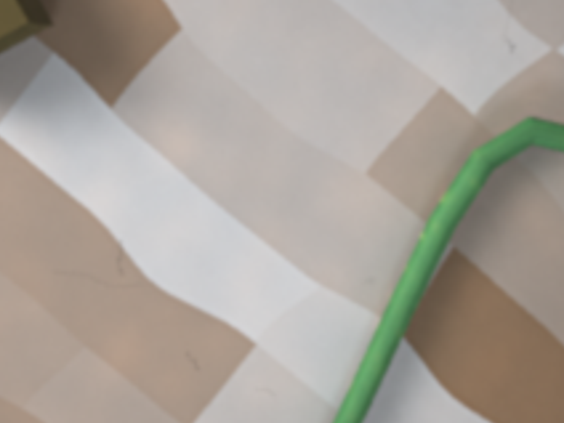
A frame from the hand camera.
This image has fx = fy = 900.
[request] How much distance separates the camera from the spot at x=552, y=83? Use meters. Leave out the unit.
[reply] 0.181
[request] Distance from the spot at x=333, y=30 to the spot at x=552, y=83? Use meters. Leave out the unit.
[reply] 0.045
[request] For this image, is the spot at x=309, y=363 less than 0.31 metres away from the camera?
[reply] Yep.
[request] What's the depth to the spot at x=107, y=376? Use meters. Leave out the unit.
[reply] 0.190
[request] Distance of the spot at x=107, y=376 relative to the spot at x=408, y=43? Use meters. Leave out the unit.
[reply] 0.092
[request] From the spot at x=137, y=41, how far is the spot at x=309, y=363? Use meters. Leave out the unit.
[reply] 0.075
